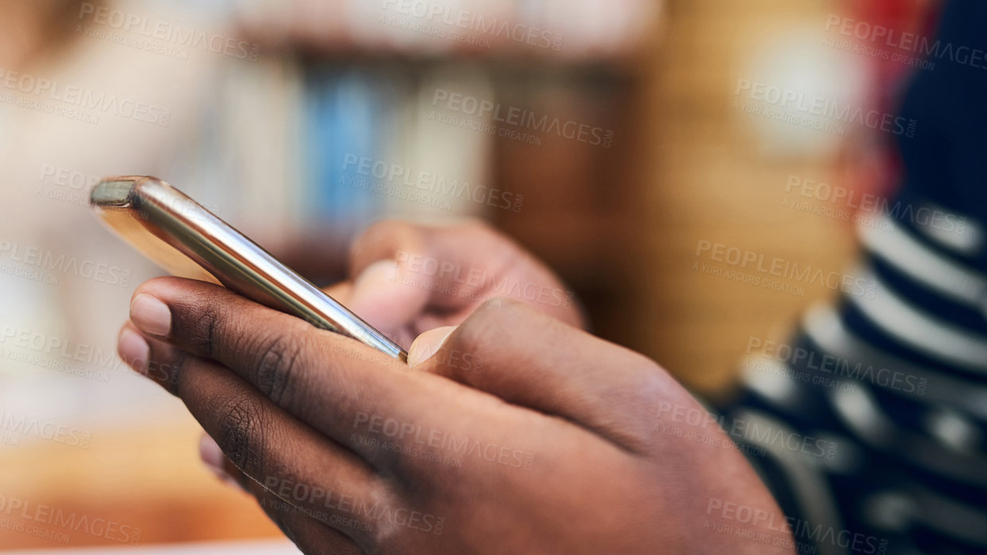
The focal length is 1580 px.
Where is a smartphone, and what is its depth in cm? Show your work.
Pixel: (220, 253)
Endpoints: (94, 187), (406, 357)
Size in the image = √((406 - 94)² + (357 - 187)²) = 355 px
True size ≈ 9.0 cm
Distance = focal length × true size / size in the image = 1580 × 9.0 / 355 = 40.1 cm
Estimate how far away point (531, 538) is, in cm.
36.8
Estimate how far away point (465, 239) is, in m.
0.564
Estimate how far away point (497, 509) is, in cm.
36.9
